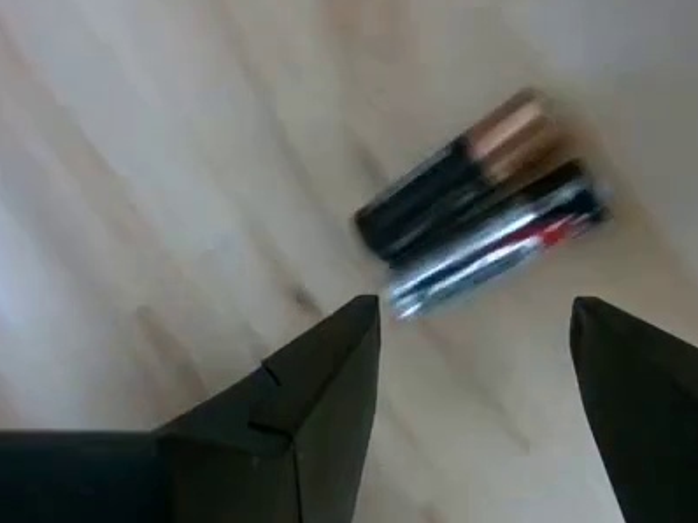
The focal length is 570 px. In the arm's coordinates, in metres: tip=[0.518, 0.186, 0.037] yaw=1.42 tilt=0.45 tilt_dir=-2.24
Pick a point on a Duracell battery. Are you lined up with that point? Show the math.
Duracell battery: pixel (465, 174)
Spot straight below the gripper: (501, 291)
Gap right in the image ~ -0.004 m
Gap up in the image ~ 0.027 m
Image right, in the arm's axes = (cos(yaw), sin(yaw)) = (cos(1.42), sin(1.42)) = (0.150, 0.989)
Image up, in the arm's axes = (-sin(yaw), cos(yaw)) = (-0.989, 0.150)
Move = gap right * image right + gap up * image up = -0.004 * (0.150, 0.989) + 0.027 * (-0.989, 0.150) = (-0.027, 0.000) m
Goal = tip + move = (0.518, 0.186) + (-0.027, 0.000) = (0.491, 0.186) m
Length of the move = sqrt((-0.027)**2 + 0.000**2) = 0.027 m
Lined up (within 0.02 m)? 0.027 >= 0.02, so no
